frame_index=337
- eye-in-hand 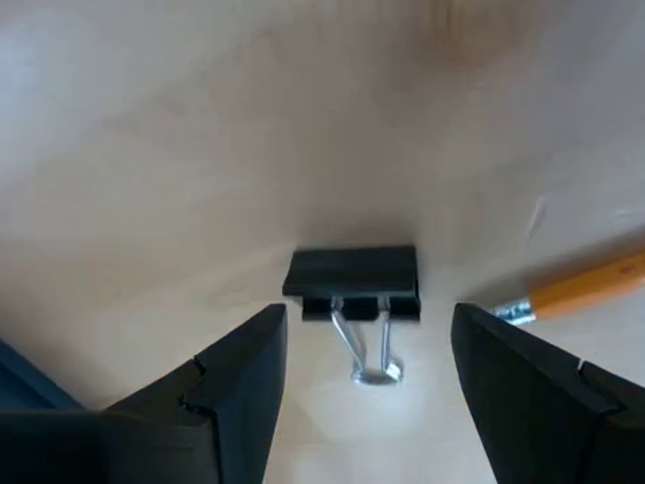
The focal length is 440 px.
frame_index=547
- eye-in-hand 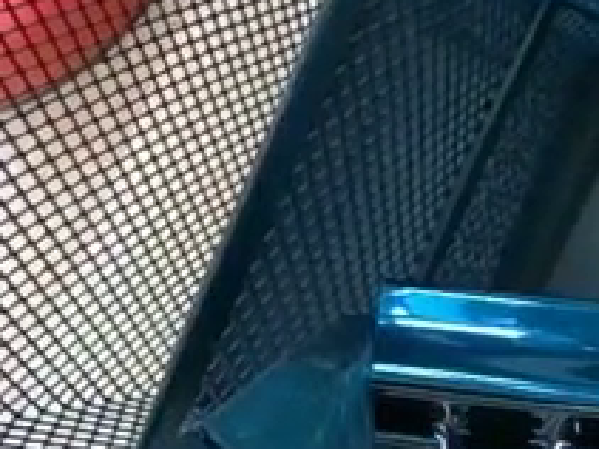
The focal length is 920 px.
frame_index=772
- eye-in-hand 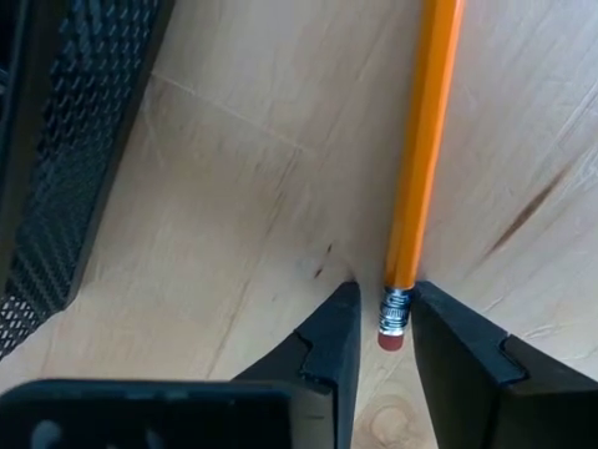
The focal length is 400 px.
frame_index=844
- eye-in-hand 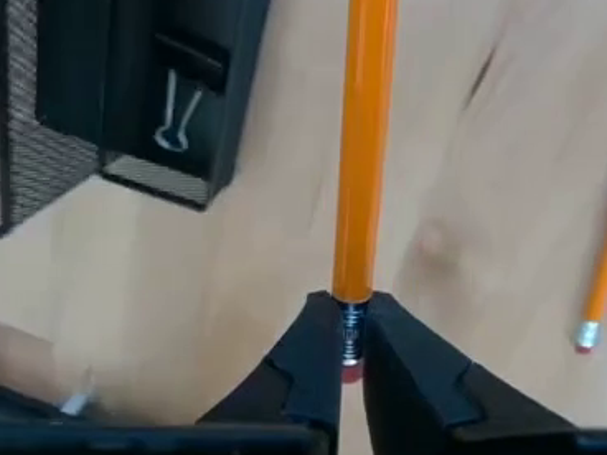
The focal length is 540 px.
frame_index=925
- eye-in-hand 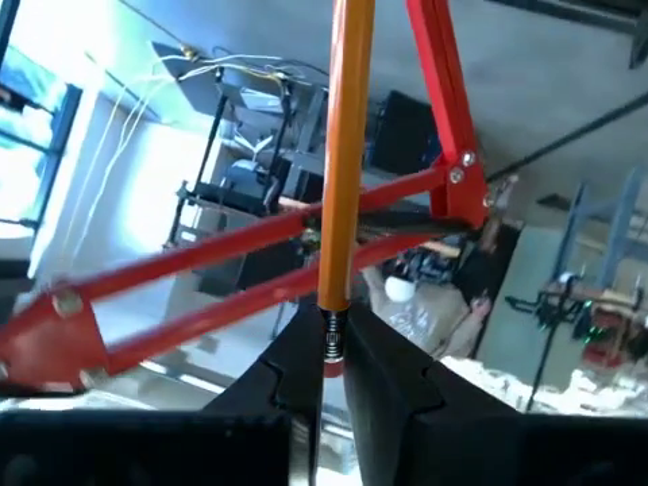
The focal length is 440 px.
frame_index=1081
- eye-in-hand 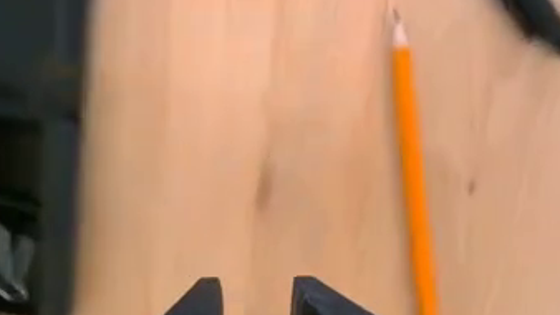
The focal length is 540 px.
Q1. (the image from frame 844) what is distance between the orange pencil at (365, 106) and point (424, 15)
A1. 14.1 cm

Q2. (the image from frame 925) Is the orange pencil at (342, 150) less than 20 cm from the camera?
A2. yes

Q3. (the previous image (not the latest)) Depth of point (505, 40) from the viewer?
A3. 194.4 cm

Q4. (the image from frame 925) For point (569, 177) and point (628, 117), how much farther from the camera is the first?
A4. 100.7 cm

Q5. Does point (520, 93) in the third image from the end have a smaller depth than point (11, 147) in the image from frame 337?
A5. no

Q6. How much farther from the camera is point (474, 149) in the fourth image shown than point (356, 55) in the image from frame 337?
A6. 14.5 cm

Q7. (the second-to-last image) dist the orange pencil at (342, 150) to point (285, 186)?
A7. 315.2 cm

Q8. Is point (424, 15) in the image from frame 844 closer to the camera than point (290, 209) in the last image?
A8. yes

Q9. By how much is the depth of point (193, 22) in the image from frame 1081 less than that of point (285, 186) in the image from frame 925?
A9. 295.3 cm

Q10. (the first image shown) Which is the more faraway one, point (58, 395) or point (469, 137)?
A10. point (58, 395)

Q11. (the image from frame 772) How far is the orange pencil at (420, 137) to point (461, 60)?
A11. 1.7 cm

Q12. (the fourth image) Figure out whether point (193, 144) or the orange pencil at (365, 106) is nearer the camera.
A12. the orange pencil at (365, 106)

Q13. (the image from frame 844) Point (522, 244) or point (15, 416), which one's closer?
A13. point (522, 244)

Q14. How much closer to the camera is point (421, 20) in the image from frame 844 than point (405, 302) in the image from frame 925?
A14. 286.5 cm

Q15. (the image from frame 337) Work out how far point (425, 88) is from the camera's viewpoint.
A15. 8.4 cm

